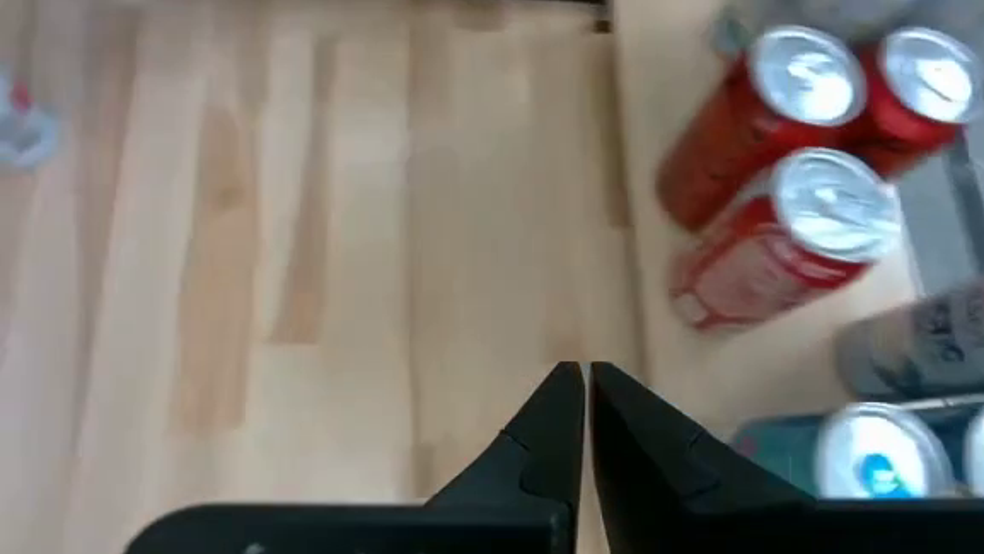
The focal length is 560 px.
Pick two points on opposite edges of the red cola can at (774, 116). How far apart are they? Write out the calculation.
Physical size ≈ 12.5 cm
Opposite edges: (690, 230), (835, 37)
Size in the image = √((835 − 690)² + (230 − 37)²) = 241 px
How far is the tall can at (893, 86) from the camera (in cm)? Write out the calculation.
Physical size ≈ 6.0 cm
Opposite edges: (861, 54), (948, 141)
Size in the image = √((948 − 861)² + (141 − 54)²) = 123 px
Depth = focal length × physical size / size in the image = 560 × 6.0 / 123 = 27.3 cm
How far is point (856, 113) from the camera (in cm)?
25.8
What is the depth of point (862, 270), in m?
0.236
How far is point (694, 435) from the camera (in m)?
0.074
